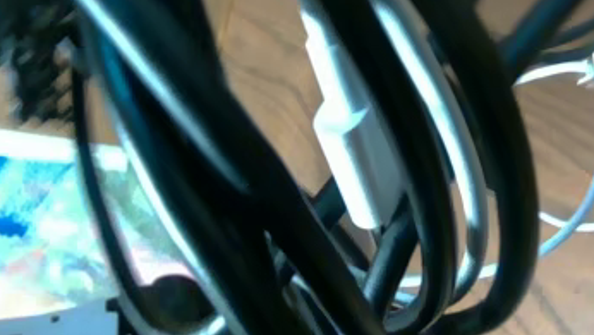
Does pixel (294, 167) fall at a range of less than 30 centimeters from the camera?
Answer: No.
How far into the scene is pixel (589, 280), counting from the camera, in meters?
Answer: Its depth is about 0.258 meters.
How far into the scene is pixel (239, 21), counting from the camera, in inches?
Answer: The camera is 33.3 inches from pixel (239, 21).
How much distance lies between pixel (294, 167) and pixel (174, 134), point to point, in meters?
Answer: Somewhere around 0.536 meters.
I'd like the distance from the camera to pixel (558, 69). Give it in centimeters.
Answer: The camera is 29.6 centimeters from pixel (558, 69).
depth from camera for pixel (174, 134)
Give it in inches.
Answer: 2.4 inches.
